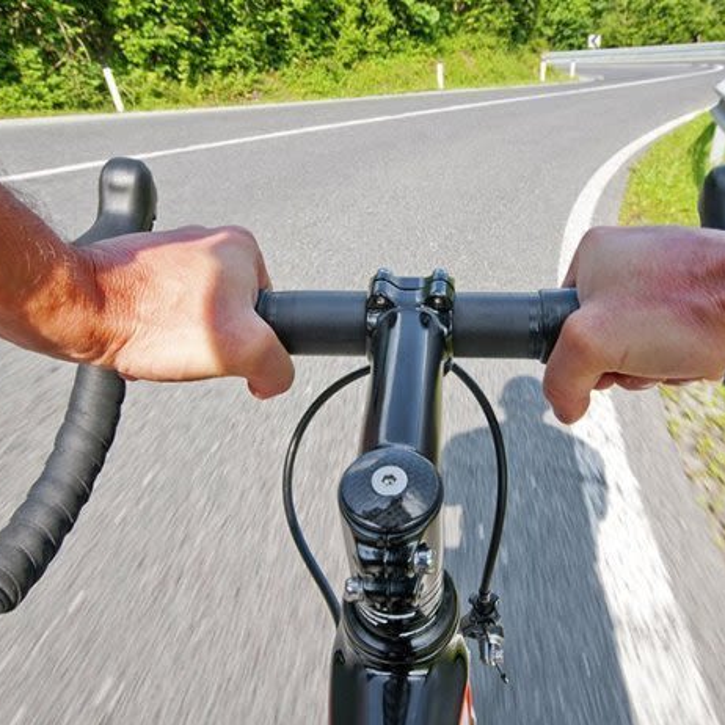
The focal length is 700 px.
> Please give distance of the handlebar stem near (399, 471) from the spot at (573, 335). Give it in centimeters. Reply in plain English.
The spot at (573, 335) lies at a distance from the handlebar stem near (399, 471) of about 10.7 centimetres.
> Please report how much more distance separates the camera from the spot at (628, 667) than from the spot at (573, 335). Give it in centimeters. Reply in plain English.
The distance from the camera to the spot at (628, 667) minus the distance to the spot at (573, 335) comes out to 13.6 centimetres.
> How far back from the lens is the handlebar stem near (399, 471) (centimeters)? Reply in plain English.
The distance from the camera to the handlebar stem near (399, 471) is 27.5 centimetres.
> Work out how far the spot at (630, 261) is from the camera's viewpoint. Give it in centimeters. Reply in plain English.
The spot at (630, 261) lies at roughly 32.4 centimetres from the camera.
> What depth does the camera see the spot at (411, 396) at (centimeters)? Reply in plain English.
The image puts the spot at (411, 396) at a depth of 29.8 centimetres.
> How far would I have to move to get from the spot at (630, 261) to the spot at (411, 396) in a straight line (centimeters)? Reply in plain English.
From the spot at (630, 261) to the spot at (411, 396) it is 12.2 centimetres.
